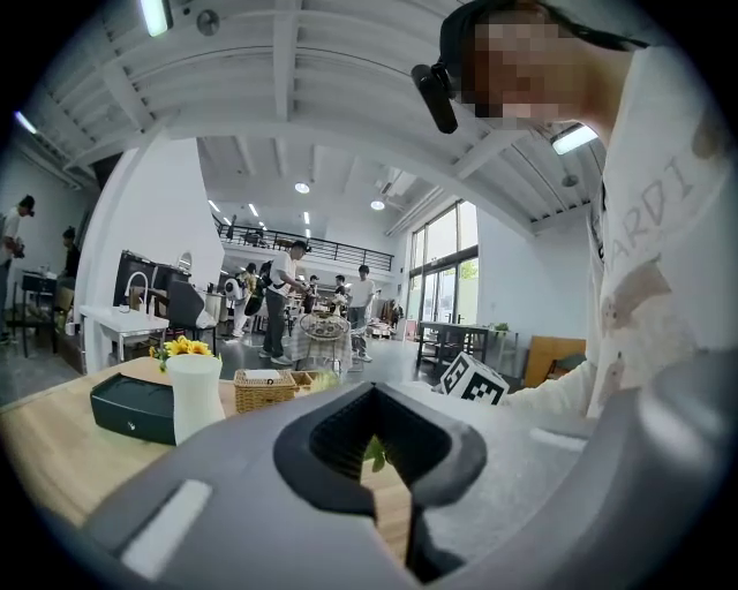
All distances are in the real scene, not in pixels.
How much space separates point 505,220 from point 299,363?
348.7 centimetres

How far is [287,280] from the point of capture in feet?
6.608

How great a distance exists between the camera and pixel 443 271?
5.077 m

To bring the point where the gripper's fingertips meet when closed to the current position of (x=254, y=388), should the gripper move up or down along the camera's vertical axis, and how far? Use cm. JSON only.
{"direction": "down", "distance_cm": 19.8}

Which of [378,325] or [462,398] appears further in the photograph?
[378,325]

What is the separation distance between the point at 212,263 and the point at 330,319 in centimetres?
432.3

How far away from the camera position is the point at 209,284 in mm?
3452

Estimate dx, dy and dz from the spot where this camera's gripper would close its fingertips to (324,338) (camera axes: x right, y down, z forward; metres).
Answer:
(-0.503, 0.397, 1.693)

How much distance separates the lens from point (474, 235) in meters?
3.993

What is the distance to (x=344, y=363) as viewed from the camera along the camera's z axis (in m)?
2.083

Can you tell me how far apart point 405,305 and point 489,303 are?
3525 millimetres

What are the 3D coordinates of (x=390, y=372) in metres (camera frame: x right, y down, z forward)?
(0.281, 1.102, 2.373)

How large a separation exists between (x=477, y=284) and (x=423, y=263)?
9.079 feet

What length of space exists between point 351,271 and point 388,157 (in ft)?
16.800

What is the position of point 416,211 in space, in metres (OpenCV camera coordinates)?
(1.663, -3.077, 5.811)

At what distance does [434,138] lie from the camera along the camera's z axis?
139.2 cm

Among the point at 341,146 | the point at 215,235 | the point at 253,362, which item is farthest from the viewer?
the point at 215,235

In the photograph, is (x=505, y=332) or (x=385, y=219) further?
(x=385, y=219)

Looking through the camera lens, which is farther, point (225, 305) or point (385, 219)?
point (385, 219)

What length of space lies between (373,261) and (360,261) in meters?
0.509

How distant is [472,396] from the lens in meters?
0.178

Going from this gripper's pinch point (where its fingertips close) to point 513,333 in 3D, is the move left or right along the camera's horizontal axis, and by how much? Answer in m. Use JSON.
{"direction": "right", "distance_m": 2.450}

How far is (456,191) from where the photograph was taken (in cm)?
183.3

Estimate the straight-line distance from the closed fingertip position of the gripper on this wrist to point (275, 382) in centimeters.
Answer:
48.6

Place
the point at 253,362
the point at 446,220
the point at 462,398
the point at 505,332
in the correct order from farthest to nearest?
the point at 446,220
the point at 505,332
the point at 253,362
the point at 462,398

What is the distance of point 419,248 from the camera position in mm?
6523

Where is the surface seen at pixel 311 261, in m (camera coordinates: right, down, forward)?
(-2.120, -1.278, 6.021)
